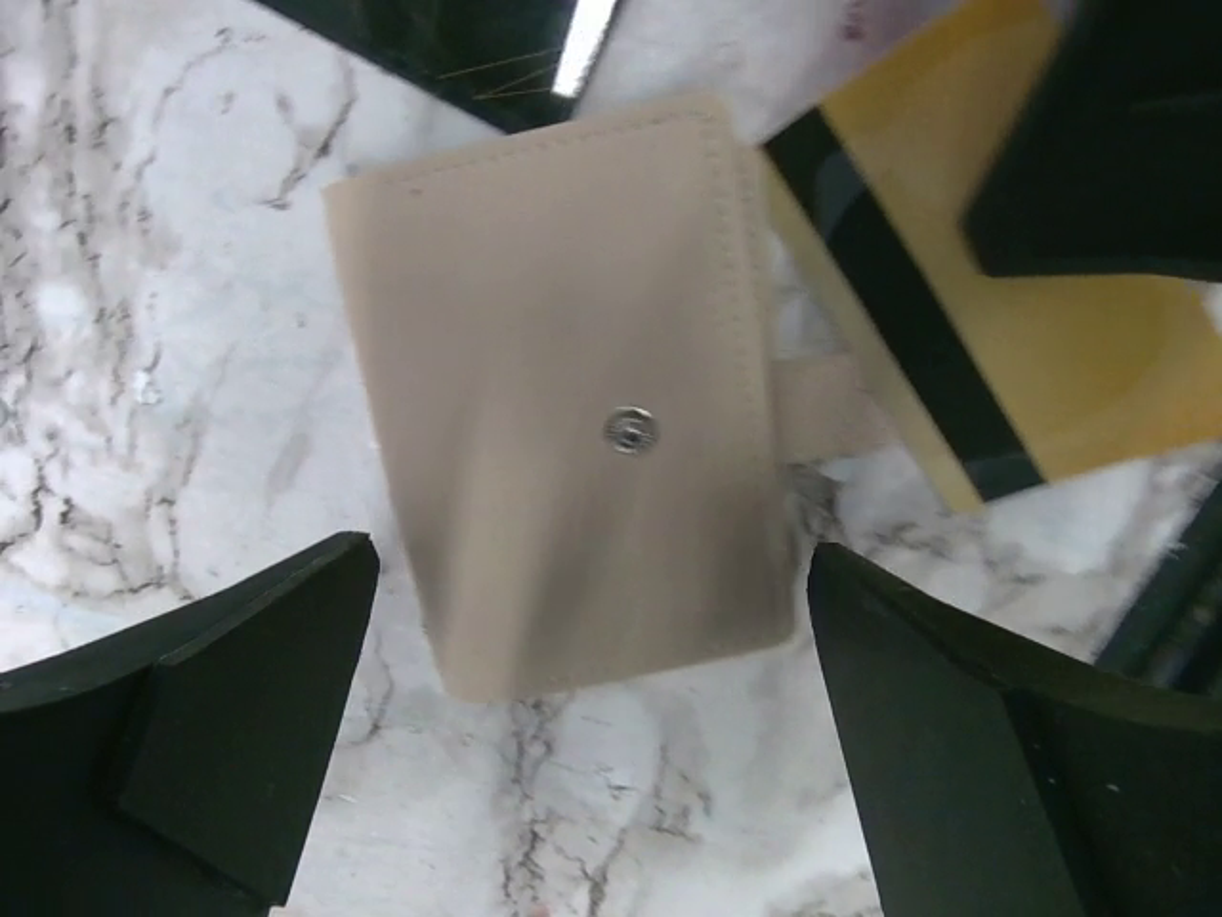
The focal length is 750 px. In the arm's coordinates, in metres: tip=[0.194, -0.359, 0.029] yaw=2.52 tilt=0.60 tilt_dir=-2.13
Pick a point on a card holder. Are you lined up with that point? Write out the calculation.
Card holder: pixel (592, 425)
Where the gripper would land if it went straight down: (584, 561)
Gap right in the picture ~ 0.003 m
Gap up in the picture ~ 0.029 m
Picture right, in the arm's axes = (cos(yaw), sin(yaw)) = (cos(2.52), sin(2.52)) = (-0.813, 0.582)
Picture up, in the arm's axes = (-sin(yaw), cos(yaw)) = (-0.582, -0.813)
Move = gap right * picture right + gap up * picture up = 0.003 * (-0.813, 0.582) + 0.029 * (-0.582, -0.813) = (-0.019, -0.022) m
Goal = tip + move = (0.194, -0.359) + (-0.019, -0.022) = (0.175, -0.381) m
Length of the move = sqrt((-0.019)**2 + (-0.022)**2) = 0.029 m
Lined up (within 0.02 m)? 0.029 >= 0.02, so no
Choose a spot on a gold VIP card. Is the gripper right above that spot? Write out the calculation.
Gold VIP card: pixel (1020, 383)
Where the gripper would land if it went straight down: (584, 561)
Gap right in the picture ~ 0.083 m
Gap up in the picture ~ 0.035 m
Picture right, in the arm's axes = (cos(yaw), sin(yaw)) = (cos(2.52), sin(2.52)) = (-0.813, 0.582)
Picture up, in the arm's axes = (-sin(yaw), cos(yaw)) = (-0.582, -0.813)
Move = gap right * picture right + gap up * picture up = 0.083 * (-0.813, 0.582) + 0.035 * (-0.582, -0.813) = (-0.088, 0.020) m
Goal = tip + move = (0.194, -0.359) + (-0.088, 0.020) = (0.106, -0.339) m
Length of the move = sqrt((-0.088)**2 + 0.020**2) = 0.090 m
Lined up (within 0.02 m)? 0.090 >= 0.02, so no
